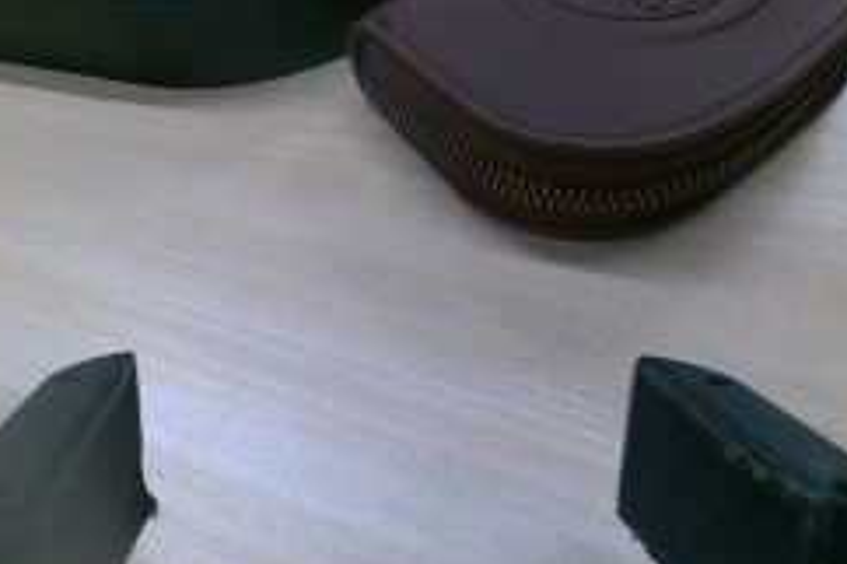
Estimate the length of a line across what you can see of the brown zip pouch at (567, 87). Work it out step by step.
Physical size ≈ 10.3 cm
Edges: (362, 87), (841, 87)
Size in the image = 841 - 362 = 479 px
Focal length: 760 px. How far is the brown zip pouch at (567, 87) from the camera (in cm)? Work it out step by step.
Depth = focal length * physical size / size in the image = 760 * 10.3 / 479 = 16.3 cm
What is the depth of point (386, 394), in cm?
15.4
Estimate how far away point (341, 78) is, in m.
0.203
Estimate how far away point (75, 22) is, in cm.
20.8
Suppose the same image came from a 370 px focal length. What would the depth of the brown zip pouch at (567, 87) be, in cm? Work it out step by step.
Depth = focal length * physical size / size in the image = 370 * 10.3 / 479 = 8.0 cm
